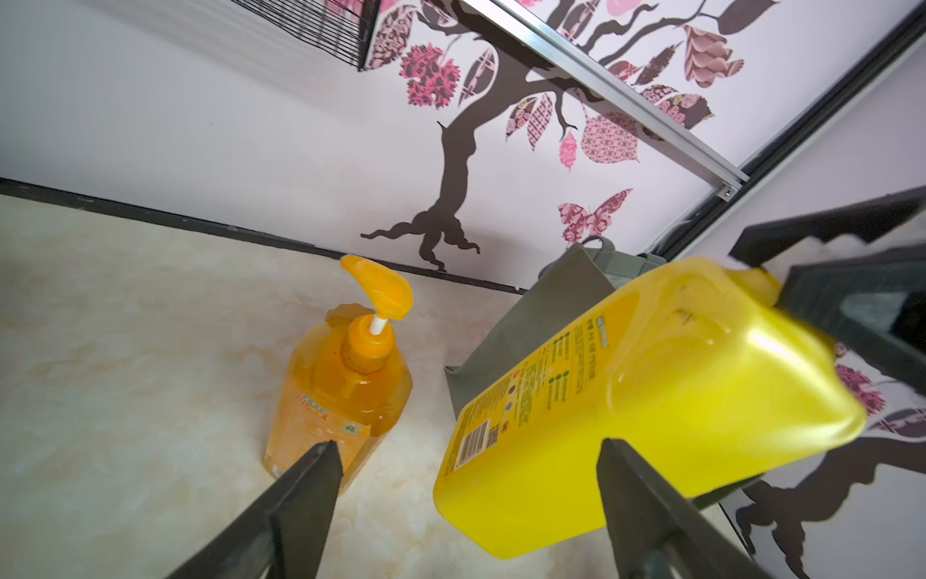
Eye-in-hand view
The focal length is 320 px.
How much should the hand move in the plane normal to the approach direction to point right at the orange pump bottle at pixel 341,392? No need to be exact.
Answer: The alignment correction needed for the orange pump bottle at pixel 341,392 in the end effector's frame is 3 inches left and 3 inches down.
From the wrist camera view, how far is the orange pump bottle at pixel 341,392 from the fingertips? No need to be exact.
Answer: It measures 6 inches.
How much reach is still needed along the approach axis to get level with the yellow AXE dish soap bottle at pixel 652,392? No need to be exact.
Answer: The yellow AXE dish soap bottle at pixel 652,392 is 1 inch ahead.
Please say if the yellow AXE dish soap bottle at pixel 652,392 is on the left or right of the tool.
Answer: I'd say right.
